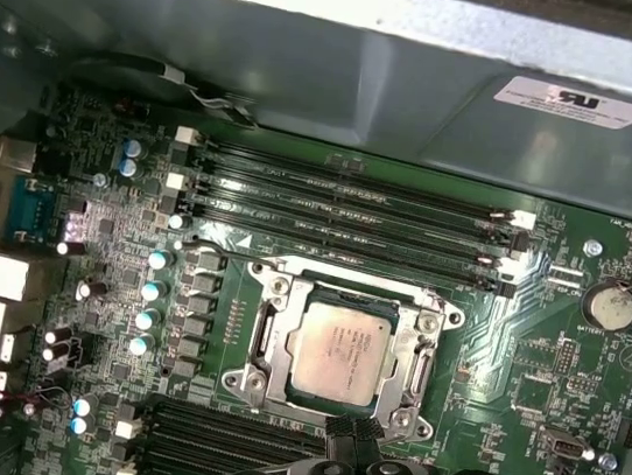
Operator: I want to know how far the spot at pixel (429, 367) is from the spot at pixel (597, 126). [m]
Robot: ~0.131 m.
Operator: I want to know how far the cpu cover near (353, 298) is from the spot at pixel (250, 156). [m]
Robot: ~0.080 m.
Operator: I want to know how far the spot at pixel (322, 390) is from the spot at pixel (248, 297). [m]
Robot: ~0.055 m.
